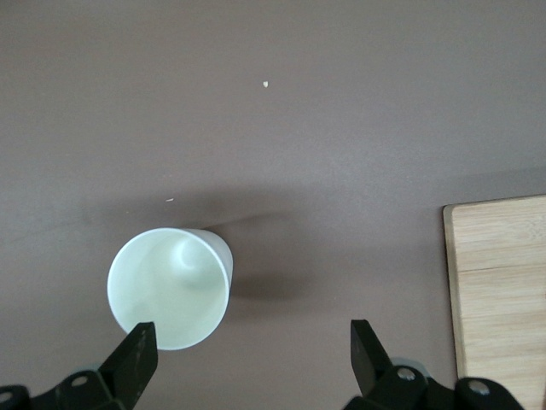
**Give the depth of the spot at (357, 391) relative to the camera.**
11.1 in

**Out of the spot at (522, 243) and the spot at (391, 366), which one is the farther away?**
the spot at (522, 243)

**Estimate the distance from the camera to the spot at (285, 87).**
10.9 in

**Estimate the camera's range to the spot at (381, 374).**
4.4 in

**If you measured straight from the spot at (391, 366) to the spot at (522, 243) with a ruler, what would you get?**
8.6 in

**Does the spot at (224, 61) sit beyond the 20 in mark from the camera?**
no

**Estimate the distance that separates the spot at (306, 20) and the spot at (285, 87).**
2.3 in

